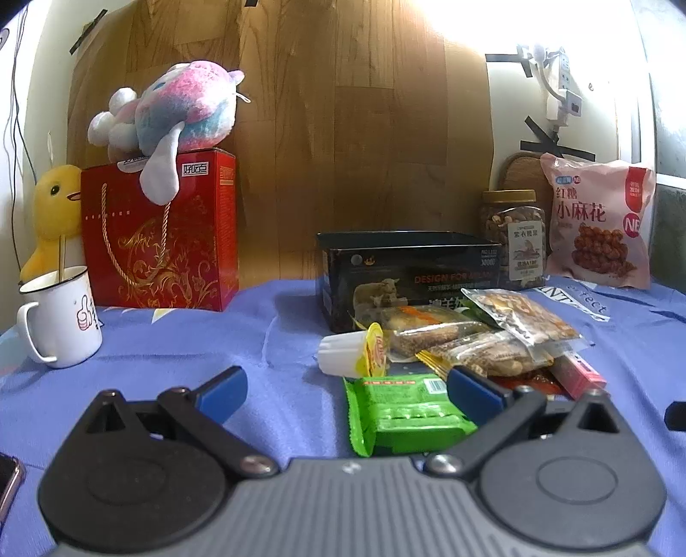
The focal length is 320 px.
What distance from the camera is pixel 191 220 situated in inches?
12.93

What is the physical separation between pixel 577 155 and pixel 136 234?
785mm

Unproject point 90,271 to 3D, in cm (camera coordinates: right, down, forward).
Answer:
(-34.9, -3.1, 32.0)

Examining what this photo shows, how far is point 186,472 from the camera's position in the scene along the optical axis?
0.170 feet

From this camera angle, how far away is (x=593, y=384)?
17.5 cm

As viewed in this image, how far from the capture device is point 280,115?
411mm

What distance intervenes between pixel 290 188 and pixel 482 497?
1.523 ft

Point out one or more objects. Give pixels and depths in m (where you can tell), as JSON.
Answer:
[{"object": "white enamel mug", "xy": [59, 317]}, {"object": "green packet", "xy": [403, 412], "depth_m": 0.176}, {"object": "wooden panel", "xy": [343, 128], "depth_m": 0.428}, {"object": "red gift box", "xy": [167, 240], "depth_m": 0.330}, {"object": "pink-and-blue plush", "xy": [171, 111], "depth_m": 0.264}, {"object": "yellow duck toy", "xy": [53, 214]}]

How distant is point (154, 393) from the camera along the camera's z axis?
202mm

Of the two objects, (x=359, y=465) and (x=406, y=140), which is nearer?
(x=359, y=465)

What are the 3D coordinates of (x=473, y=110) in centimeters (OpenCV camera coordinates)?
(20.1, -30.4, 43.5)

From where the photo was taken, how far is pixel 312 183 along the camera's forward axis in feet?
1.489

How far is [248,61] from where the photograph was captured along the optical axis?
0.371 metres

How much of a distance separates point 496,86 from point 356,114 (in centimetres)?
27.0

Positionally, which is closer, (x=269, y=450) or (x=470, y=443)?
(x=470, y=443)

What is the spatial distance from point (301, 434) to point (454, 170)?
17.84 inches

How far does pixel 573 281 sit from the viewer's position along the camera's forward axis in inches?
17.17

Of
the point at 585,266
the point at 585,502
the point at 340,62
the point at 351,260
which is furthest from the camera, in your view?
the point at 585,266
